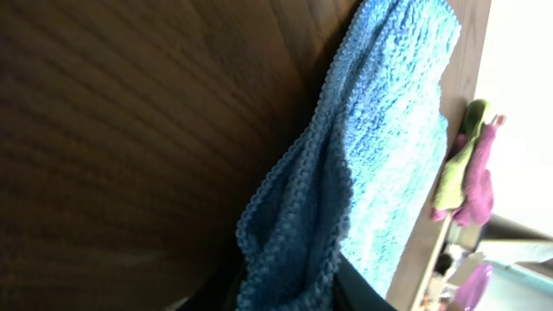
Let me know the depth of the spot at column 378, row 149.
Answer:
12.0 cm from the camera.
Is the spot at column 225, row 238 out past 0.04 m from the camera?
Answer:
yes
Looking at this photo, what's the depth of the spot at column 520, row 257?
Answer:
Approximately 144.5 cm.
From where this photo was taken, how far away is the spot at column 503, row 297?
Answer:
It's 235.3 cm away.
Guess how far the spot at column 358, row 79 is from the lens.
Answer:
10.0 cm, roughly.
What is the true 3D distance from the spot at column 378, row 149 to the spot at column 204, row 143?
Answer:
roughly 7.9 cm
